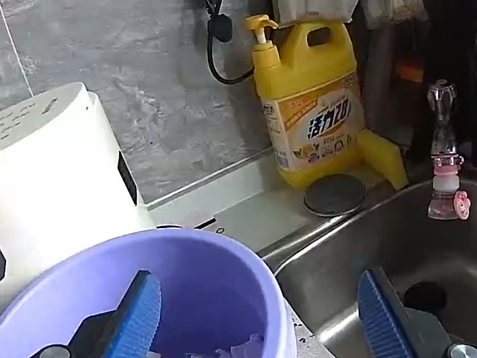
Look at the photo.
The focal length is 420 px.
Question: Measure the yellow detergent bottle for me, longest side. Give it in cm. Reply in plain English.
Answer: It measures roughly 20.9 cm.

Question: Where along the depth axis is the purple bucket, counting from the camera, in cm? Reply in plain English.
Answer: I'd estimate 27.6 cm.

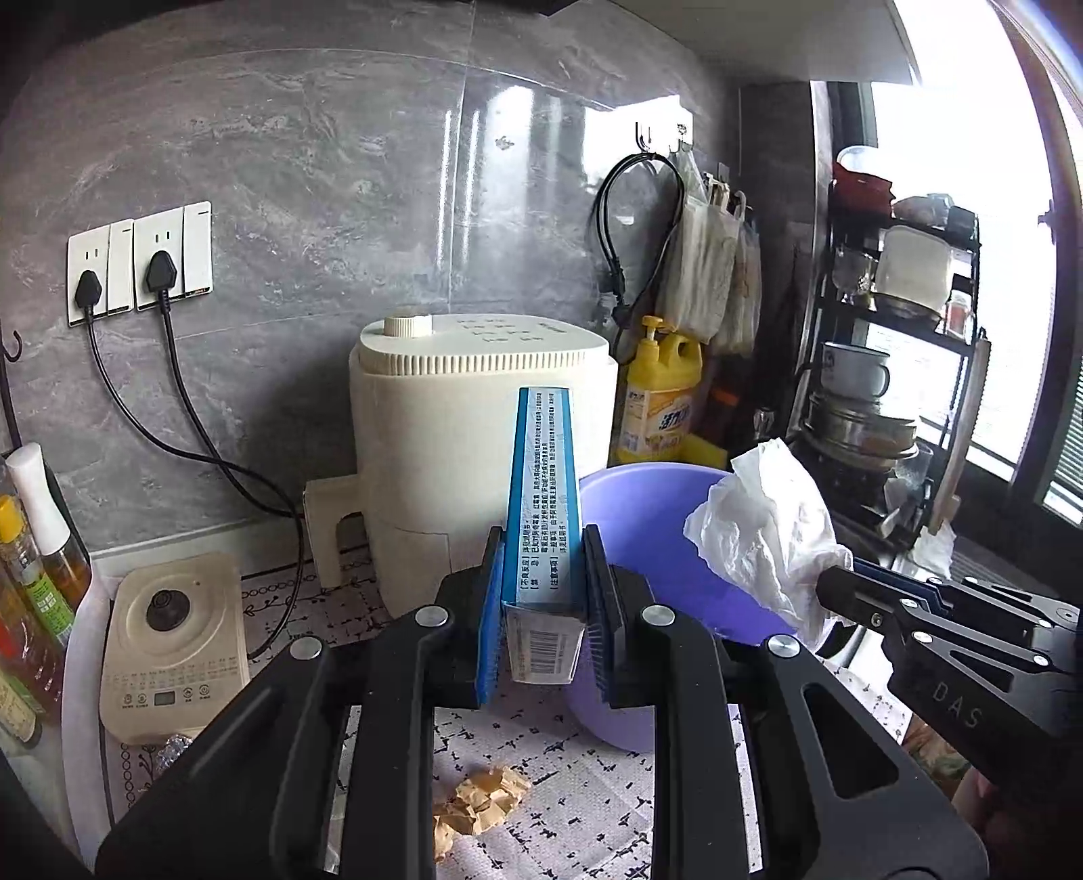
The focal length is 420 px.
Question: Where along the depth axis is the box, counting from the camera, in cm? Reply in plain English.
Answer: I'd estimate 10.1 cm.

